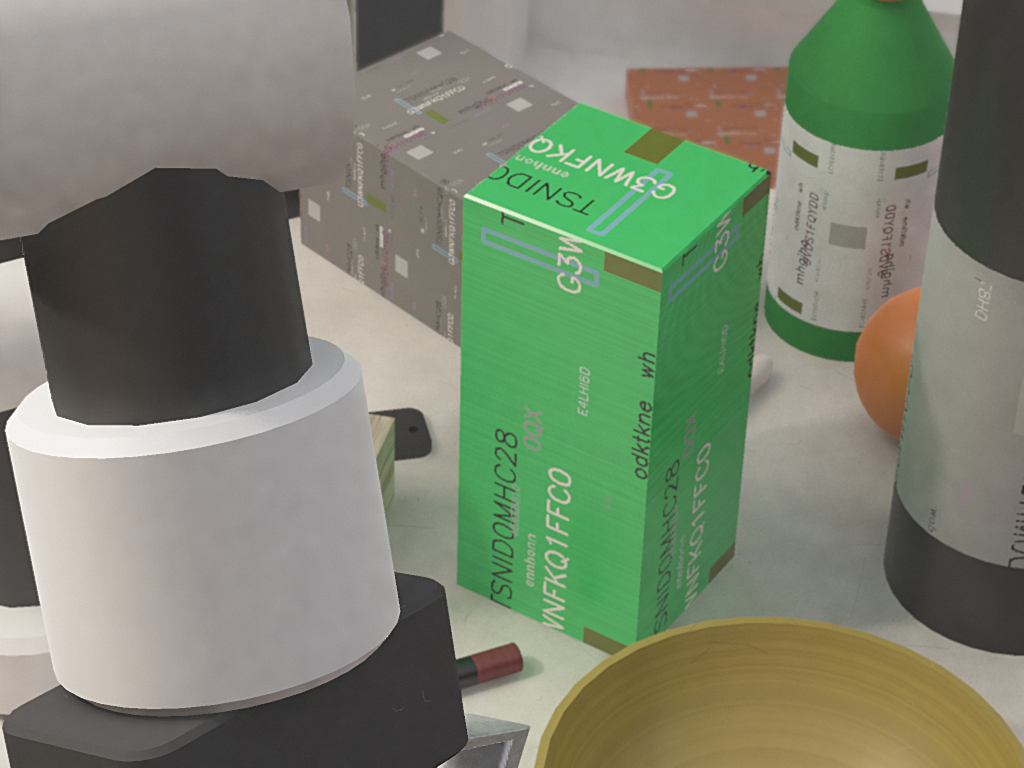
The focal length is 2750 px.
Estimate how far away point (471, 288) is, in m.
0.90
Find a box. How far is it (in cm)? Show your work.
Location: (606, 374)
Edges: (573, 637), (624, 118)
Span in the image = sqrt((624 - 573)^2 + (637 - 118)^2) = 521 px
Actual span ≈ 18.2 cm
Depth = focal length * actual span / span in the image = 2750 * 18.2 / 521 = 96.1 cm
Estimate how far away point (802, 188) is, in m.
1.05
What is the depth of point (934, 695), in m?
0.88
